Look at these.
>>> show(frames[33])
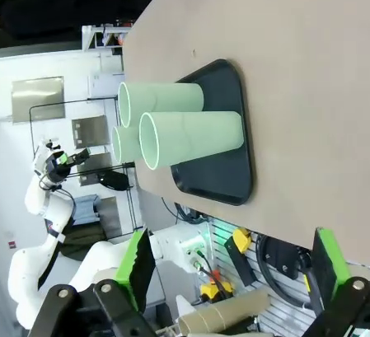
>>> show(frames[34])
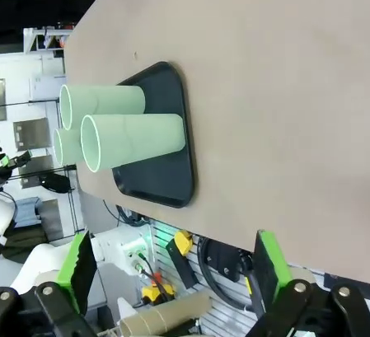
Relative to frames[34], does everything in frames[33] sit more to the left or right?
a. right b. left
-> a
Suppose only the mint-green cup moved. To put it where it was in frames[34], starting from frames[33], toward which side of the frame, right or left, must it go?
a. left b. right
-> a
